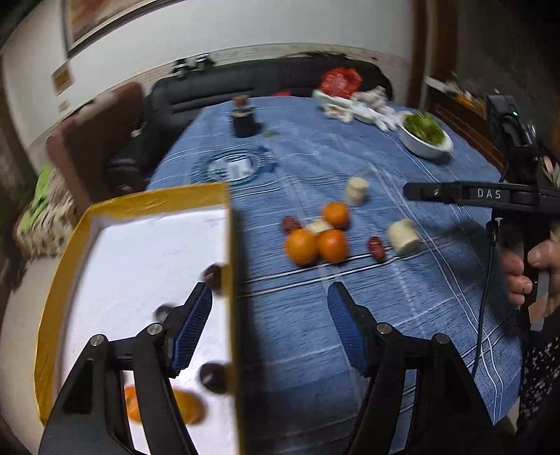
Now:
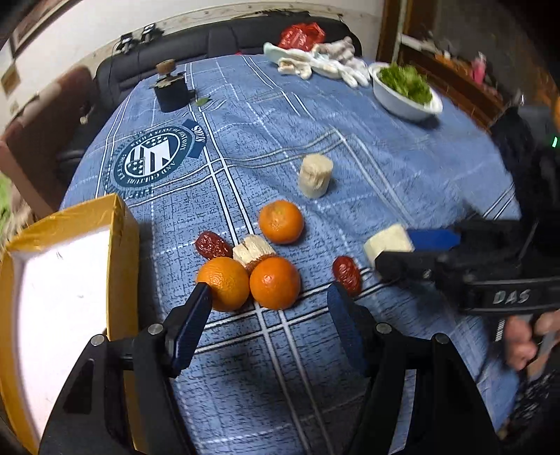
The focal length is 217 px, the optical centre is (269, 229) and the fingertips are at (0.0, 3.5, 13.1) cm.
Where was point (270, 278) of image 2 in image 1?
[332, 240]
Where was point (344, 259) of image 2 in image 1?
[375, 238]
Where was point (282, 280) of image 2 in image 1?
[339, 240]
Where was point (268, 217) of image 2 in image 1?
[328, 208]
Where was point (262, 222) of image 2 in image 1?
[324, 211]
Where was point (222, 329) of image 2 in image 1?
[294, 276]
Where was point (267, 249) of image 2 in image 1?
[329, 226]
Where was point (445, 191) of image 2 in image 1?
[445, 206]
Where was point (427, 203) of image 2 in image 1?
[432, 214]
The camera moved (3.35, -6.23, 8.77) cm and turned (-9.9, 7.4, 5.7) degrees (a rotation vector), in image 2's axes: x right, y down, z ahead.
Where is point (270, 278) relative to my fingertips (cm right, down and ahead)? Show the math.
Same point in image 1: (332, 240)
Lens distortion: small
With the camera's turn undone = (332, 240) rotated by (9.9, -7.4, -5.7) degrees = (302, 198)
Disparity in y = 198 - 278 = -80 px
Pixels from centre = 198 - 229 = -31 px
Depth = (focal length * move down - pixels from centre * move ahead) / disparity = (217 * (-6.23) - (-31) * 8.77) / (-80) = (-1351.91 - (-271.87)) / (-80) = -1080.04 / (-80) = 13.5 cm
Right of the camera = (x - centre x) * depth / focal length = (270 - 269) * 13.5 / 217 = 0.1 cm
Down from the camera = (y - centre y) * depth / focal length = (278 - 229) * 13.5 / 217 = 3.0 cm
Offset = (right, down, depth) - fingertips = (0.1, 3.0, 13.5) - (0.0, 3.5, 13.1) = (0.1, -0.5, 0.4) cm
Between the fingers? maybe
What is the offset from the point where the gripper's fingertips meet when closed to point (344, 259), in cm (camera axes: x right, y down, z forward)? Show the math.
Same point in image 1: (375, 238)
Lens distortion: small
With the camera's turn undone = (375, 238) rotated by (9.9, -7.4, -5.7) degrees = (342, 192)
Disparity in y = 192 - 259 = -67 px
Pixels from centre = 192 - 229 = -37 px
Depth = (focal length * move down - pixels from centre * move ahead) / disparity = (217 * (-6.23) - (-37) * 8.77) / (-67) = (-1351.91 - (-324.49)) / (-67) = -1027.42 / (-67) = 15.3 cm
Right of the camera: about 5.6 cm
Down from the camera: about 2.2 cm
Offset = (right, down, depth) - fingertips = (5.6, 2.2, 15.3) - (0.0, 3.5, 13.1) = (5.6, -1.3, 2.2) cm
Between the fingers? no
